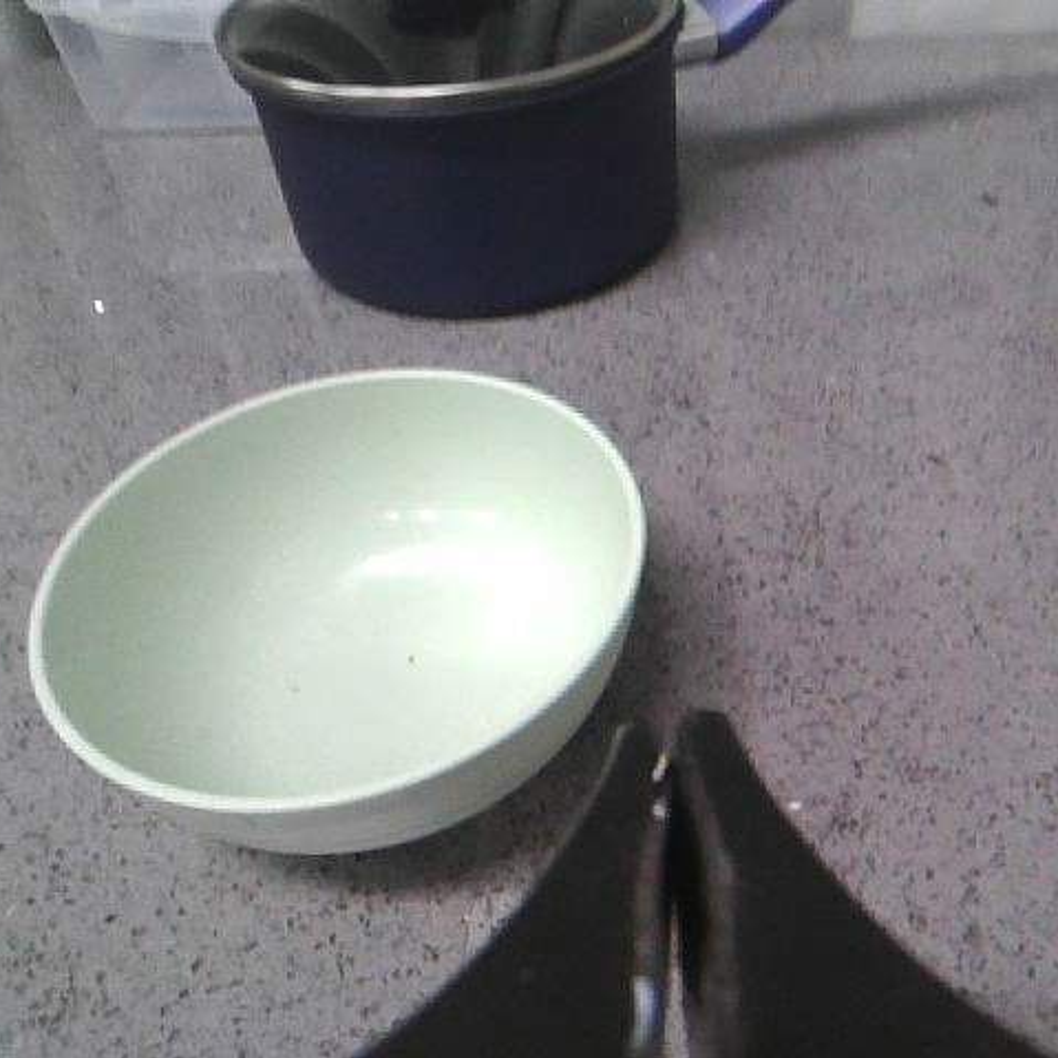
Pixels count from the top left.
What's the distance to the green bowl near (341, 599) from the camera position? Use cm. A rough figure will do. Approximately 31cm
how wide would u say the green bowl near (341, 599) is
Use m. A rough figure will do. Approximately 0.13m
